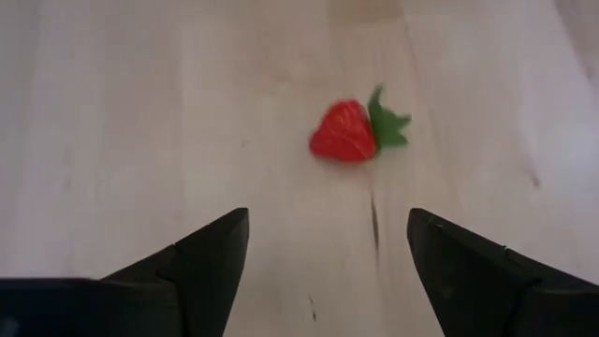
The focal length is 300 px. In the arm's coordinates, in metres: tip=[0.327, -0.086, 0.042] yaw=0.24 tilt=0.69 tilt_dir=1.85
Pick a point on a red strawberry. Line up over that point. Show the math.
Red strawberry: pixel (342, 141)
Spot straight below the gripper: (326, 238)
Gap right in the image ≈ 0.008 m
Gap up in the image ≈ 0.041 m
Image right, in the arm's axes = (cos(yaw), sin(yaw)) = (cos(0.24), sin(0.24)) = (0.971, 0.238)
Image up, in the arm's axes = (-sin(yaw), cos(yaw)) = (-0.238, 0.971)
Move = gap right * image right + gap up * image up = 0.008 * (0.971, 0.238) + 0.041 * (-0.238, 0.971) = (-0.002, 0.042) m
Goal = tip + move = (0.327, -0.086) + (-0.002, 0.042) = (0.325, -0.044) m
Distance to move = sqrt((-0.002)^2 + 0.042^2) = 0.042 m
Already lined up (within 0.02 m)? 0.042 >= 0.02, so no
